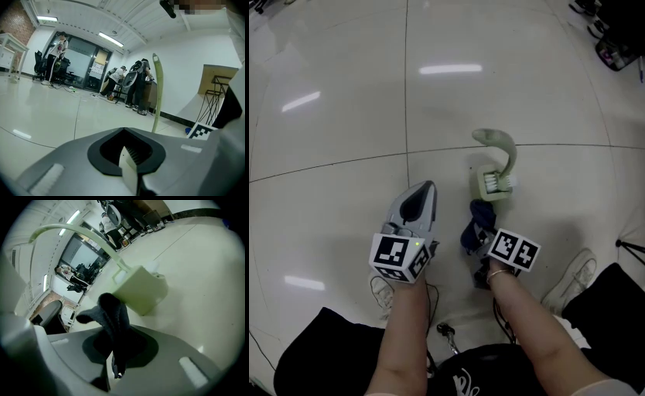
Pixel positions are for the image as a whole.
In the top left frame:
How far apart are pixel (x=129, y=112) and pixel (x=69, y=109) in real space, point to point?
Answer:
About 86.8 centimeters.
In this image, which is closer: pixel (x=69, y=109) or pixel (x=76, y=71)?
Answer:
Pixel (x=69, y=109).
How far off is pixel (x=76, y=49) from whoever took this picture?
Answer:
About 234.9 centimeters.
